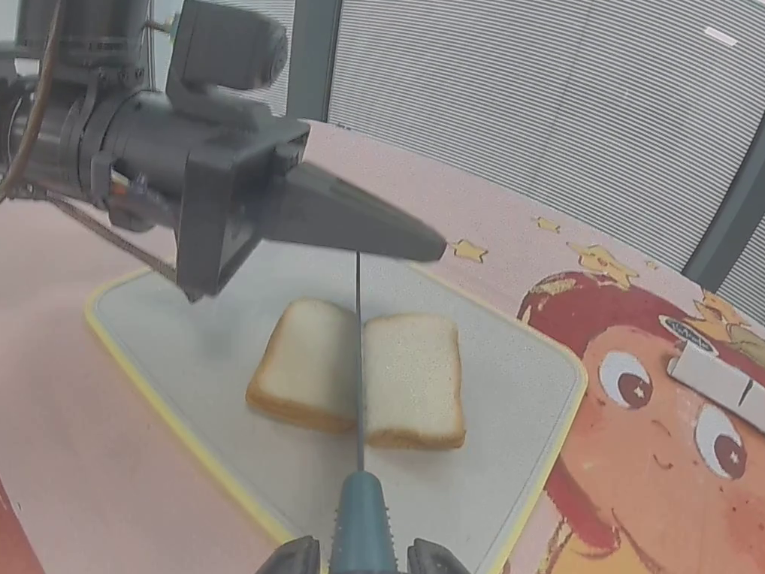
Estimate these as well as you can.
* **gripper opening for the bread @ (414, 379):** 4.7 centimetres
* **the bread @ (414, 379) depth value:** 18.3 centimetres
